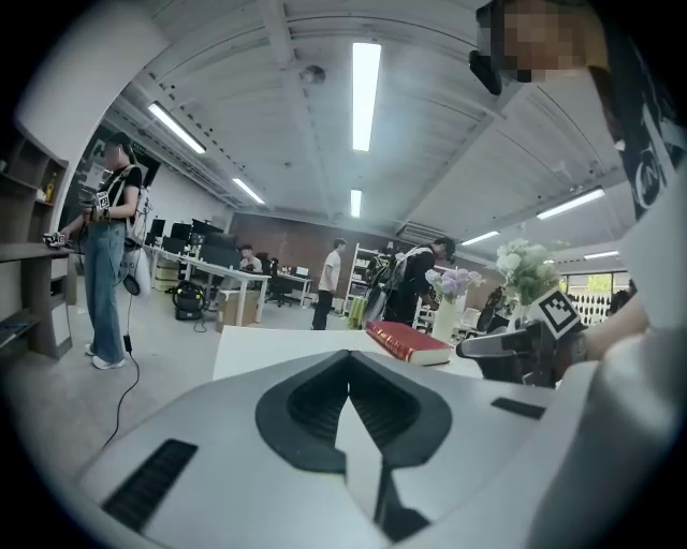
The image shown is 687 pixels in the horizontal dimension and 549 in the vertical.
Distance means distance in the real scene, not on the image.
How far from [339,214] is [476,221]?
11.852ft

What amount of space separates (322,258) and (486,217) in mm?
4262

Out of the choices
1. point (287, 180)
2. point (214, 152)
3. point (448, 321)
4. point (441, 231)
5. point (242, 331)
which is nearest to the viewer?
point (242, 331)

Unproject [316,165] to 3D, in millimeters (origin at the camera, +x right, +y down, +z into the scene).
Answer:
(-502, -1857, 2461)

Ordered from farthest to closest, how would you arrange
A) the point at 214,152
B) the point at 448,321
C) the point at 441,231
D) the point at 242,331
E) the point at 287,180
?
the point at 441,231 > the point at 287,180 > the point at 214,152 > the point at 448,321 > the point at 242,331

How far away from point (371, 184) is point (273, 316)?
10.394 feet

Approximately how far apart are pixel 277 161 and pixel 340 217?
7.766 feet

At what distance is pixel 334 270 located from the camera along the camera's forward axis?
235.4cm

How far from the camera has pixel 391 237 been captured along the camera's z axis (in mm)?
4630

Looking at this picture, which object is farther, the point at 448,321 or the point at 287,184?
the point at 287,184

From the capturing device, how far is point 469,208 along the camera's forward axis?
9.126ft

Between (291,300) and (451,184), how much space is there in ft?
15.418

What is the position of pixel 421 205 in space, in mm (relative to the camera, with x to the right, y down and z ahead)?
(1526, -1379, 2954)

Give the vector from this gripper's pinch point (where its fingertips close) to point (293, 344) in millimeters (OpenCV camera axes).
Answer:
(-143, 132, 282)

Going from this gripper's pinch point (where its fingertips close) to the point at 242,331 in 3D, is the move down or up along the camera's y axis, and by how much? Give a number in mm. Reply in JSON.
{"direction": "down", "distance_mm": 100}

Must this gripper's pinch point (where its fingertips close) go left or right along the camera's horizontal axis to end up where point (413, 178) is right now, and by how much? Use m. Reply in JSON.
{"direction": "right", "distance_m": 1.183}

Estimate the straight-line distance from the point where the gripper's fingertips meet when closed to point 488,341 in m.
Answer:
0.217

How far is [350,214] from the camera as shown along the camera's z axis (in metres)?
4.487

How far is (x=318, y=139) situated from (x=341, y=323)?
3.442 meters

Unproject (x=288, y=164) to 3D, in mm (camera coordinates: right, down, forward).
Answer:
(-1099, -2104, 2684)

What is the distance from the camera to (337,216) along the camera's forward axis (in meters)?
4.604

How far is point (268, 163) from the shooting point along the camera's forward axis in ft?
8.815

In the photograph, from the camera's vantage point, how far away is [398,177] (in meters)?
2.554

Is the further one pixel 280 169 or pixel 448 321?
pixel 280 169

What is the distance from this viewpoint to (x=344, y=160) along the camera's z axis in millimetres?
2411

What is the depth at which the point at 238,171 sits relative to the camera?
2.913 metres

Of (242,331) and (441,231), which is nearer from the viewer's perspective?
(242,331)
